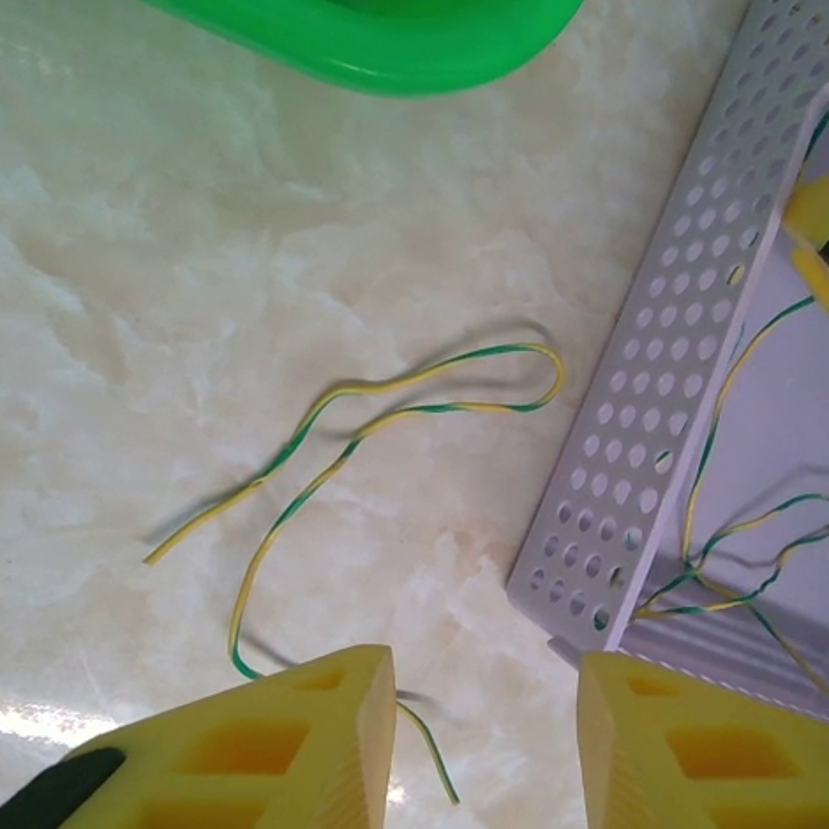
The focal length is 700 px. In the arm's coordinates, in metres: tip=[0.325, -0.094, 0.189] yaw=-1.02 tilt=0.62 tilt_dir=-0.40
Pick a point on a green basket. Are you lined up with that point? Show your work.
Green basket: at (371, 44)
Where the gripper would land if it went straight down: (240, 478)
Gap right in the picture ~ 0.014 m
Gap up in the picture ~ 0.112 m
Picture right, in the arm's axes = (cos(yaw), sin(yaw)) = (cos(-1.02), sin(-1.02)) = (0.523, -0.852)
Picture up, in the arm's axes = (-sin(yaw), cos(yaw)) = (0.852, 0.523)
Move = gap right * picture right + gap up * picture up = 0.014 * (0.523, -0.852) + 0.112 * (0.852, 0.523) = (0.103, 0.047) m
Goal = tip + move = (0.325, -0.094) + (0.103, 0.047) = (0.428, -0.047) m
Distance to move = sqrt(0.103**2 + 0.047**2) = 0.113 m
Lined up (within 0.02 m)? 0.113 >= 0.02, so no
